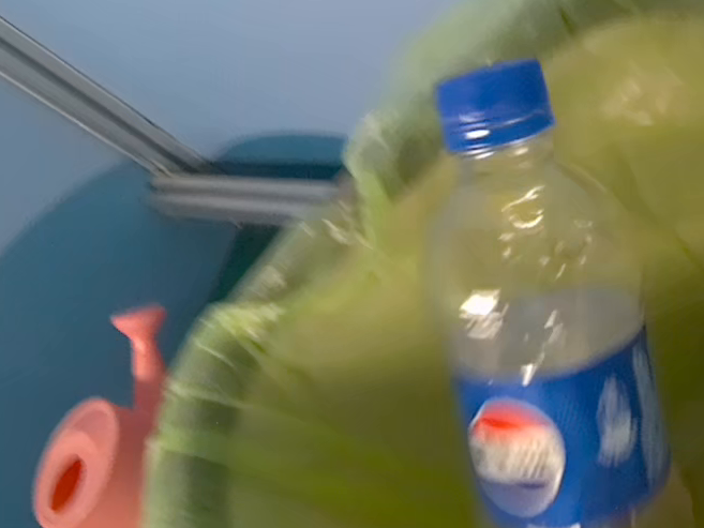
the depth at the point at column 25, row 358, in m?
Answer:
Roughly 0.738 m.
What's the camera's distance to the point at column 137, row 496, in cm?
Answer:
Approximately 61.9 cm.
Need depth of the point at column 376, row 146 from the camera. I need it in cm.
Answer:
Approximately 25.1 cm.
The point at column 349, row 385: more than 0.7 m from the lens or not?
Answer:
no
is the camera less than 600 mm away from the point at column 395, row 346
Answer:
yes
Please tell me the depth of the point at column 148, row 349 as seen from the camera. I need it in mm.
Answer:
About 655 mm from the camera.
